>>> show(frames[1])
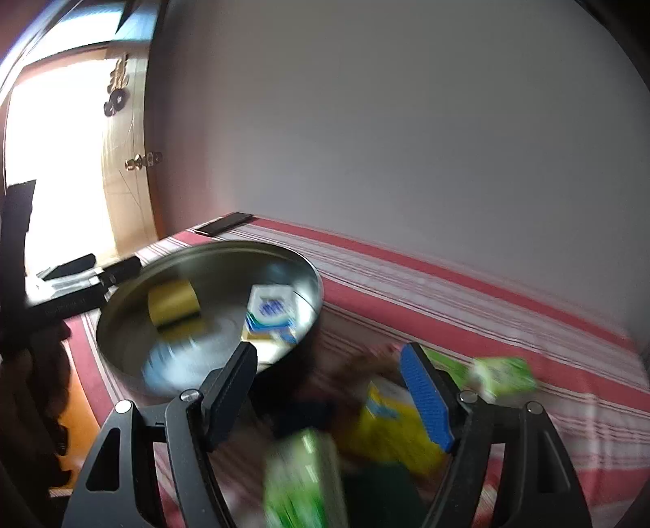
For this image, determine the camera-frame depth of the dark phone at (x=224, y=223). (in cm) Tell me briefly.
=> Looks like 59.5 centimeters.
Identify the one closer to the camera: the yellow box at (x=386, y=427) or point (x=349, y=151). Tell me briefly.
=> the yellow box at (x=386, y=427)
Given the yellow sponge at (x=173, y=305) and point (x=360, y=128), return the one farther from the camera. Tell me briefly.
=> Point (x=360, y=128) lies farther out.
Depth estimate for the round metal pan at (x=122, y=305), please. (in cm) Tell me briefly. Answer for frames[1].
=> Somewhere near 23.6 centimeters.
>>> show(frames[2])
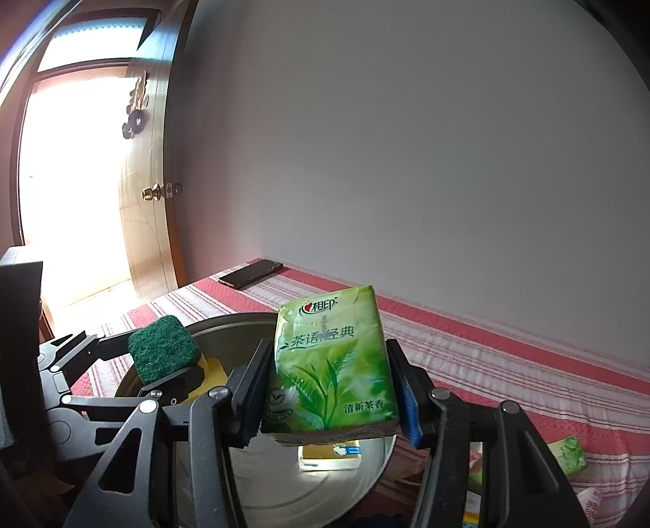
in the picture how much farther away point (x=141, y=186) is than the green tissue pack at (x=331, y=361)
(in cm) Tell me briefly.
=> My estimate is 69.0 centimeters.
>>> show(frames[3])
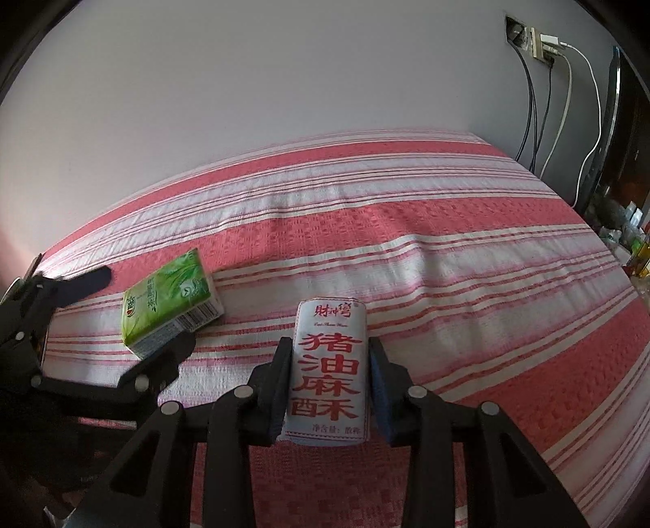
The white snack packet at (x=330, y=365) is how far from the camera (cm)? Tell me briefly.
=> About 10.0 centimeters.
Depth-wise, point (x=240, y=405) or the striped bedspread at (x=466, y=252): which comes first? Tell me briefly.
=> That would be point (x=240, y=405).
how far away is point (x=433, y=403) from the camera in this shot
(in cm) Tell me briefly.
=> Close to 6.8 centimeters.
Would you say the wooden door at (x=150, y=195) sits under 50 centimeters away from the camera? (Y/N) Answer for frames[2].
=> N.
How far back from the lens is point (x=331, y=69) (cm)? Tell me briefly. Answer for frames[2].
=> About 40.1 centimeters from the camera.
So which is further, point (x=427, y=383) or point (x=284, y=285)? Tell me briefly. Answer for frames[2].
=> My answer is point (x=284, y=285).
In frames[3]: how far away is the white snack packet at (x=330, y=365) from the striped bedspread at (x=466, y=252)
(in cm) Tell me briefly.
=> 12.9 centimeters or so.
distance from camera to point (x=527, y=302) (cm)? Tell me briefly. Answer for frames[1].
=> Close to 34.6 centimeters.
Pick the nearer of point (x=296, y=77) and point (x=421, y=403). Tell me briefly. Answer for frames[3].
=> Should be point (x=421, y=403).
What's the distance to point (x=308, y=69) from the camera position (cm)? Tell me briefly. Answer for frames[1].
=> Depth: 41.3 centimeters.
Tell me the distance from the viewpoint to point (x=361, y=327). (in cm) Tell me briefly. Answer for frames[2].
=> Its depth is about 10.4 centimeters.
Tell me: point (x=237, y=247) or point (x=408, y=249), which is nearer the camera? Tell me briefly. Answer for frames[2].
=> Point (x=408, y=249), by the look of it.
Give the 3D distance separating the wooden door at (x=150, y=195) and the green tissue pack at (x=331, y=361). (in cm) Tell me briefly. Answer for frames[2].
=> Somewhere around 93.2 centimeters.
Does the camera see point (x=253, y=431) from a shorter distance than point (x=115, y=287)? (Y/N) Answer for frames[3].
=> Y.
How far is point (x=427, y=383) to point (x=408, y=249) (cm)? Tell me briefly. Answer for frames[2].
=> They're about 41.6 centimeters apart.
